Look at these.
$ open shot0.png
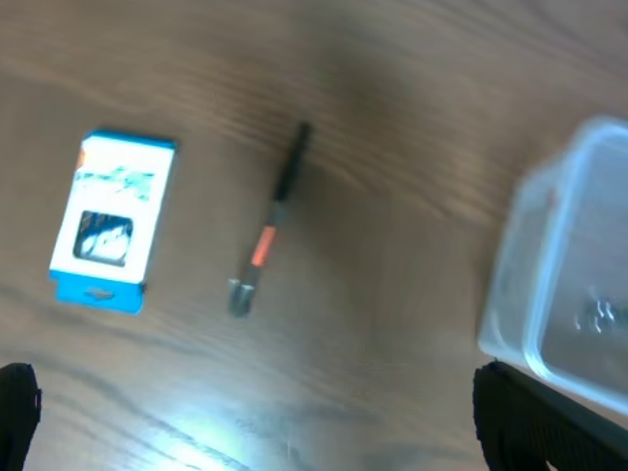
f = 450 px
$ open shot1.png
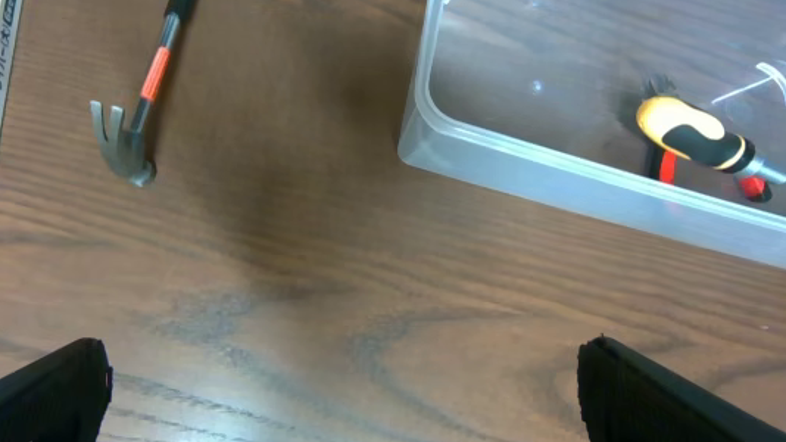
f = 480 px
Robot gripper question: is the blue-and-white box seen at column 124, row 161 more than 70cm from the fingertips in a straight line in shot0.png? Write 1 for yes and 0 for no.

0

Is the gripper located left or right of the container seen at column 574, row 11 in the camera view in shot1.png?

left

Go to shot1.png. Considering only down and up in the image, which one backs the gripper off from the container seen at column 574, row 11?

down

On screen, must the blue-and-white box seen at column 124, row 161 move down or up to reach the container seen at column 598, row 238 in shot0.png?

down

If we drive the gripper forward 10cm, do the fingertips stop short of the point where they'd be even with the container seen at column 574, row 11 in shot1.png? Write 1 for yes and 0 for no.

1

